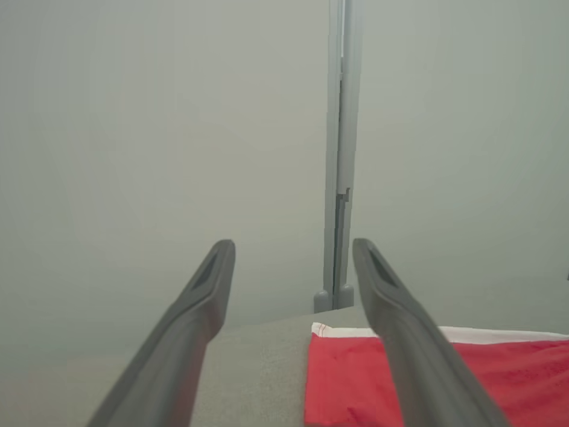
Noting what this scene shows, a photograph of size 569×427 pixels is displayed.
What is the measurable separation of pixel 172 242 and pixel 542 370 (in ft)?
1.93

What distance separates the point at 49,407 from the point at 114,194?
1.149 feet

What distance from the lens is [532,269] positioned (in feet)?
3.06

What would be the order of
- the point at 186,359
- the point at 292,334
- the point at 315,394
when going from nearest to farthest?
the point at 186,359
the point at 315,394
the point at 292,334

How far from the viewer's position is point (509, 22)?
26.64 inches

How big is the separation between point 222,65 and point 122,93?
18.4cm

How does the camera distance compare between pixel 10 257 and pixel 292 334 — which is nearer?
pixel 292 334

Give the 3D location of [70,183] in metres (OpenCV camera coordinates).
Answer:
(-0.375, -0.053, 0.528)

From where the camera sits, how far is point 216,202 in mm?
614

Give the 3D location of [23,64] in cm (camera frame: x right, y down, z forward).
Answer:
(-41.5, -23.7, 46.3)

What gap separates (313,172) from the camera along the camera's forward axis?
0.66 m

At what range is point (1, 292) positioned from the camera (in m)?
0.54

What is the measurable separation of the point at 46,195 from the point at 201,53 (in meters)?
0.37

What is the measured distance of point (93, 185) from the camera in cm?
54.0

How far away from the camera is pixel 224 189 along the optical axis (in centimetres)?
61.3

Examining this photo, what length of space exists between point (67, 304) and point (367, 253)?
2.200 ft

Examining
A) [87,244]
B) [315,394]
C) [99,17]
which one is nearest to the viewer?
[315,394]

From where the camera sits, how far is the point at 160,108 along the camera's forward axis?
1.778ft

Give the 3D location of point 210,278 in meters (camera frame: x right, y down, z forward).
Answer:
(-0.022, 0.019, 0.089)

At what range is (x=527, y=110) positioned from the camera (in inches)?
29.89

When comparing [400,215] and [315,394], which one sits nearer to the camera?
[315,394]

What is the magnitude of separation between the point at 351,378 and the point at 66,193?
0.55 meters
